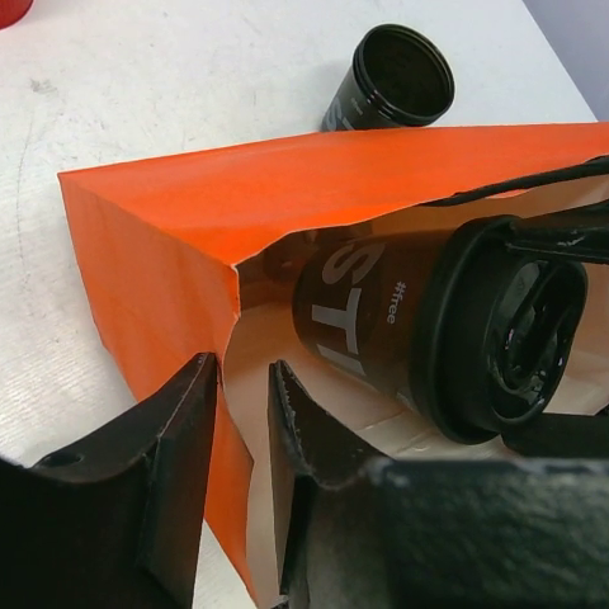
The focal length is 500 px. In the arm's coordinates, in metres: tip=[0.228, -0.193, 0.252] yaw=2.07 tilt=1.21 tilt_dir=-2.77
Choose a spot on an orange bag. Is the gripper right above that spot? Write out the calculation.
Orange bag: at (165, 229)
Going straight down, the gripper lands at: (144, 425)
Error right in the picture ~ -0.024 m (measured parallel to the ground, though from here the point appears right of the landing spot)
Error up in the picture ~ 0.043 m
Picture right, in the arm's axes = (cos(yaw), sin(yaw)) = (cos(2.07), sin(2.07)) = (-0.479, 0.878)
Picture up, in the arm's axes = (-sin(yaw), cos(yaw)) = (-0.878, -0.479)
Move = error right * picture right + error up * picture up = -0.024 * (-0.479, 0.878) + 0.043 * (-0.878, -0.479) = (-0.026, -0.042) m
New position = tip + move = (0.228, -0.193) + (-0.026, -0.042) = (0.202, -0.235) m
Distance to move = sqrt((-0.026)**2 + (-0.042)**2) = 0.049 m
Lined up (within 0.02 m)? 0.049 >= 0.02, so no
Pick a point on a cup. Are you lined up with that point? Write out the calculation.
Cup: at (400, 83)
Going straight down, the gripper lands at: (144, 425)
Error right in the picture ~ 0.193 m
Error up in the picture ~ 0.301 m
Picture right, in the arm's axes = (cos(yaw), sin(yaw)) = (cos(2.07), sin(2.07)) = (-0.479, 0.878)
Picture up, in the arm's axes = (-sin(yaw), cos(yaw)) = (-0.878, -0.479)
Move = error right * picture right + error up * picture up = 0.193 * (-0.479, 0.878) + 0.301 * (-0.878, -0.479) = (-0.357, 0.025) m
New position = tip + move = (0.228, -0.193) + (-0.357, 0.025) = (-0.129, -0.168) m
Distance to move = sqrt((-0.357)**2 + 0.025**2) = 0.358 m
Lined up (within 0.02 m)? 0.358 >= 0.02, so no
